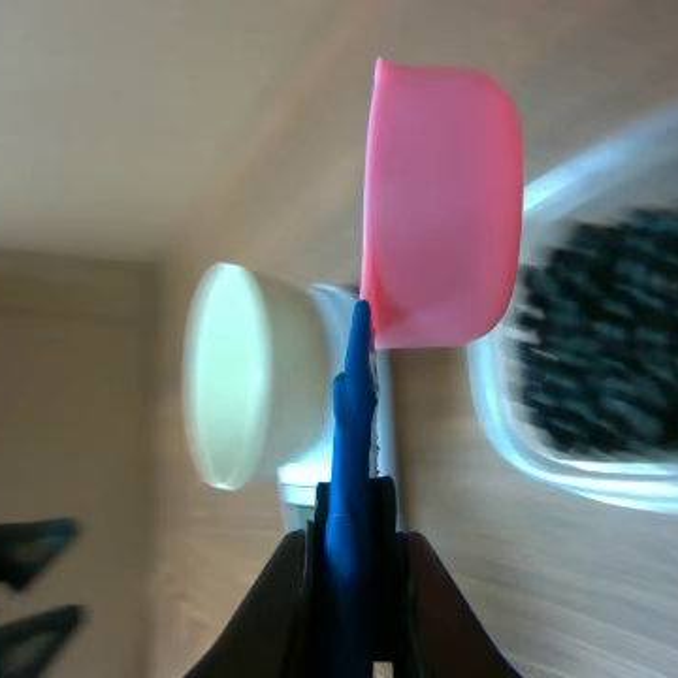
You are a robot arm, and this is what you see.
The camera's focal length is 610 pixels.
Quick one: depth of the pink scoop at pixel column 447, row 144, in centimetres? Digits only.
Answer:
13.1
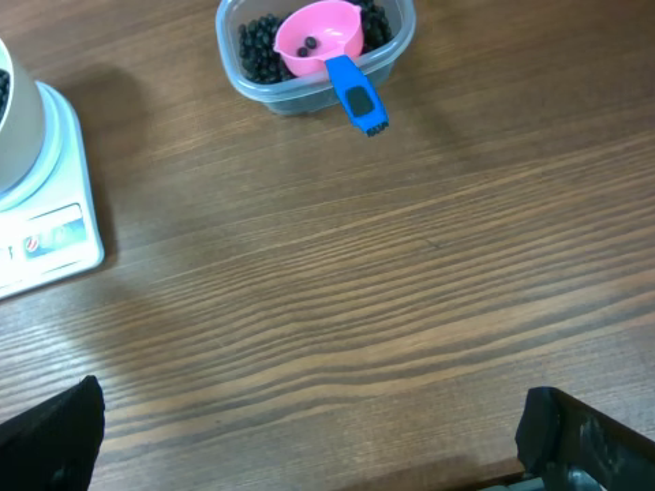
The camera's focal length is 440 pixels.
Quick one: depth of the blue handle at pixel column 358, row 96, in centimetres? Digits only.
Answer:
31.9
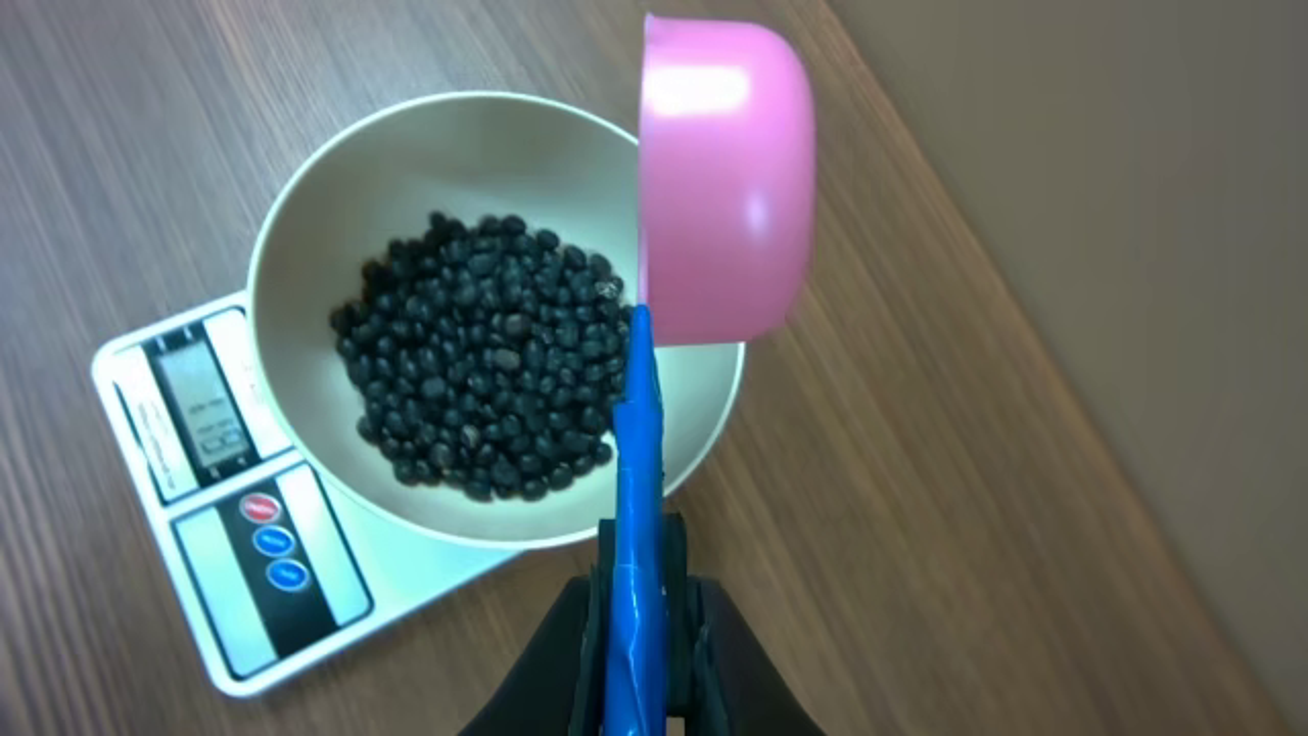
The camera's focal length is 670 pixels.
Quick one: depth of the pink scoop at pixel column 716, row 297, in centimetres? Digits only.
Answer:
13.9
